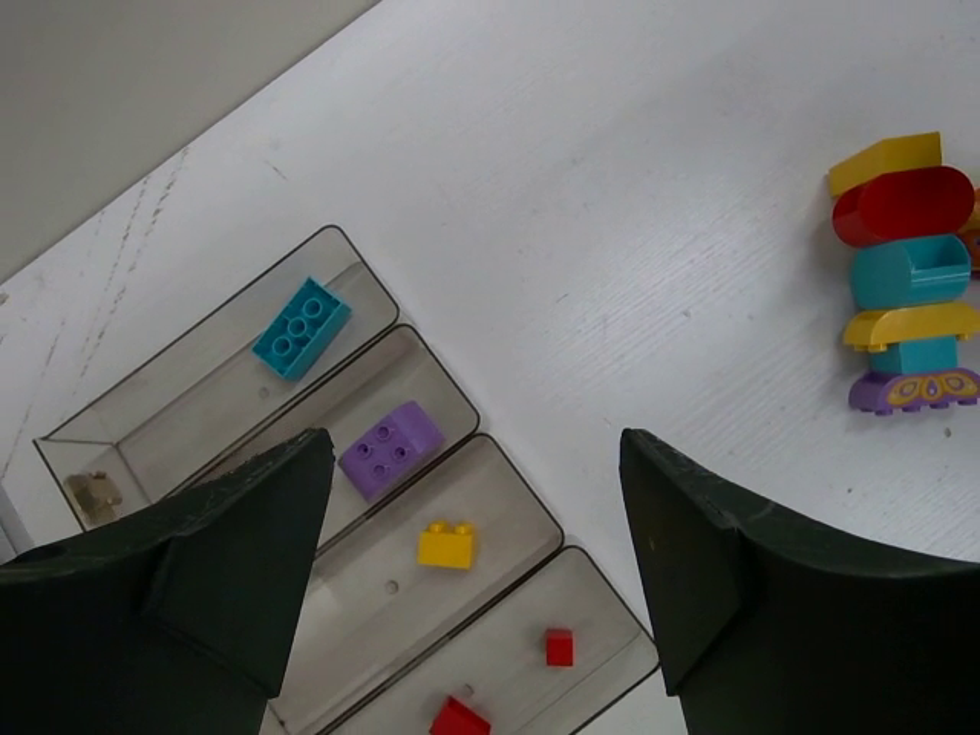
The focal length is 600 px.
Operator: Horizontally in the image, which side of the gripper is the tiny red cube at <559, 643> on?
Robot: right
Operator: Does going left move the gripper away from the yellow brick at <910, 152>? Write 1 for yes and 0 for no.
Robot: 1
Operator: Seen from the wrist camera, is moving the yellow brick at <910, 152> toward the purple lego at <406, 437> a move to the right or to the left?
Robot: left
